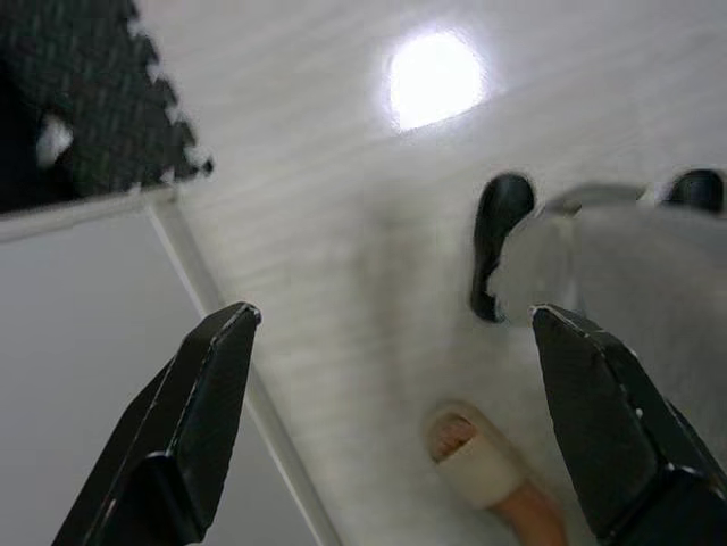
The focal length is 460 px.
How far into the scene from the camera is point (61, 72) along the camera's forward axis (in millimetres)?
608

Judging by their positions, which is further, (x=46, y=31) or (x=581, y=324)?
(x=46, y=31)

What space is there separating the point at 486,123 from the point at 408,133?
0.334 feet

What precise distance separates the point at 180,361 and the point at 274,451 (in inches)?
26.67

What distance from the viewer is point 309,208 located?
0.645 m

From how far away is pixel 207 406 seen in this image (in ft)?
0.254

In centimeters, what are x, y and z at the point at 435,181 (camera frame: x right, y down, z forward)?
(9.0, -12.0, 62.1)

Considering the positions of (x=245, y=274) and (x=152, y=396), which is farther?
(x=245, y=274)

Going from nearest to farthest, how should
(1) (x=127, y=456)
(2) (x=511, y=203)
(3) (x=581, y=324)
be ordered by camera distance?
1. (1) (x=127, y=456)
2. (3) (x=581, y=324)
3. (2) (x=511, y=203)

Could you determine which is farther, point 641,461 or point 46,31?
point 46,31

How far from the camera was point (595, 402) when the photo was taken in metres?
0.082

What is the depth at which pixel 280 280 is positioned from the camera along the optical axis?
0.675m

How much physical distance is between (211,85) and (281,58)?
99 millimetres

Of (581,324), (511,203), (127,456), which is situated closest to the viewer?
(127,456)

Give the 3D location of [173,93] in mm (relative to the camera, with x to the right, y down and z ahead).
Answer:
(-266, -242, 629)

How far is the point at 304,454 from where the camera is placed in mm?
742

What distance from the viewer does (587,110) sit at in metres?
0.580

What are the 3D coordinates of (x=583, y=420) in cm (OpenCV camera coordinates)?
(4.0, 2.8, 8.5)

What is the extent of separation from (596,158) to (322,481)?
0.632 meters

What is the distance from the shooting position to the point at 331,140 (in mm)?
623

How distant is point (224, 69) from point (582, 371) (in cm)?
63.4

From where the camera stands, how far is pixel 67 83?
614 mm
